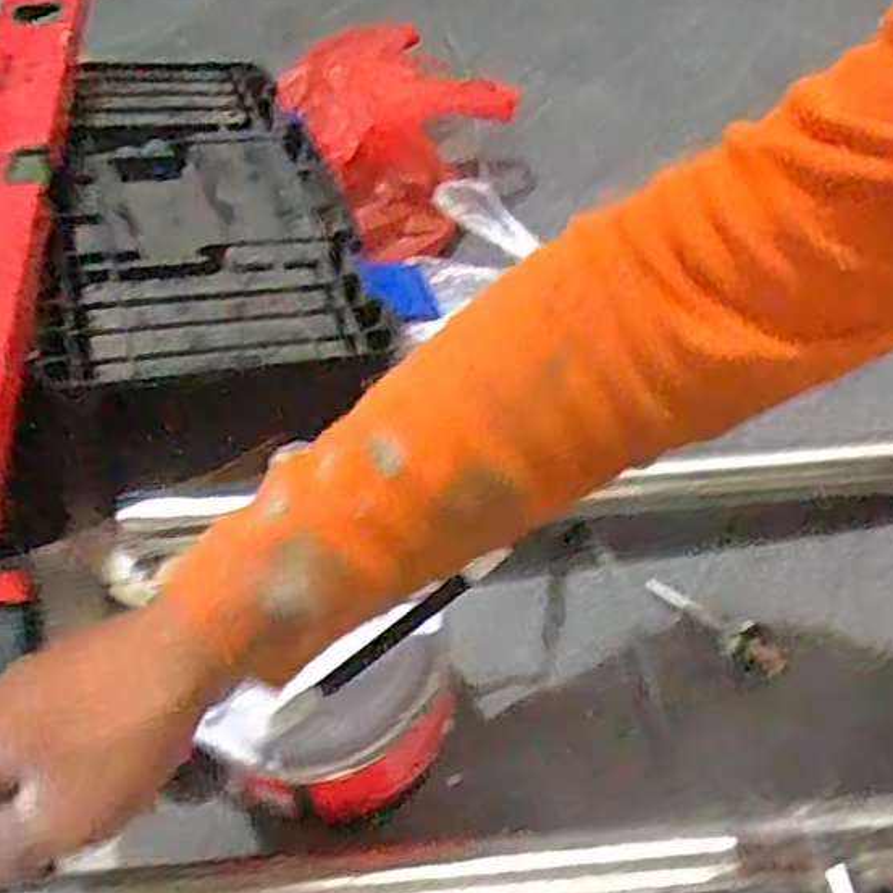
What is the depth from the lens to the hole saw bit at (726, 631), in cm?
50.6
